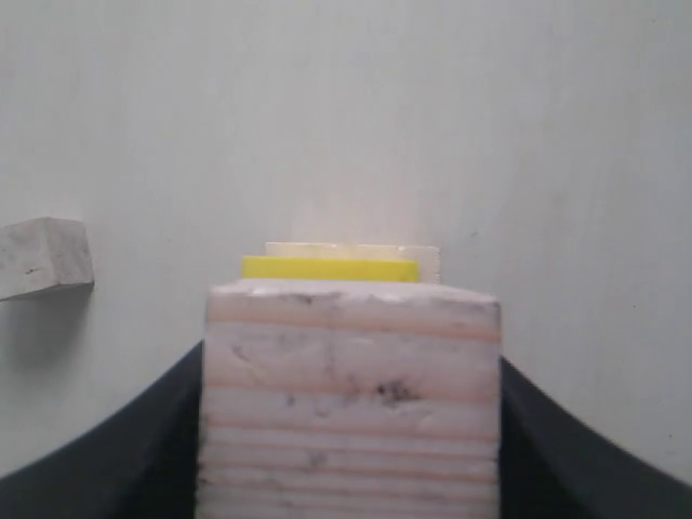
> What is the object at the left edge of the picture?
It is a pale grey or whitish block with a worn, marked surface.
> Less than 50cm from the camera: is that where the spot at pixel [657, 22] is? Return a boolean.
True
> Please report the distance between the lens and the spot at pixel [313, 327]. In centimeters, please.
8.6
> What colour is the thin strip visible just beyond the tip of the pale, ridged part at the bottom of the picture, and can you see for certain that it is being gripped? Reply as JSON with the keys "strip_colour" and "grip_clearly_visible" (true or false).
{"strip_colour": "yellow", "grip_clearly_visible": false}
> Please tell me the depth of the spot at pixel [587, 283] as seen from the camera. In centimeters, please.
31.0
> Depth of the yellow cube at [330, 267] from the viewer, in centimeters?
17.8
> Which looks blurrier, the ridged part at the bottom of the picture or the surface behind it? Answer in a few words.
The ridged part
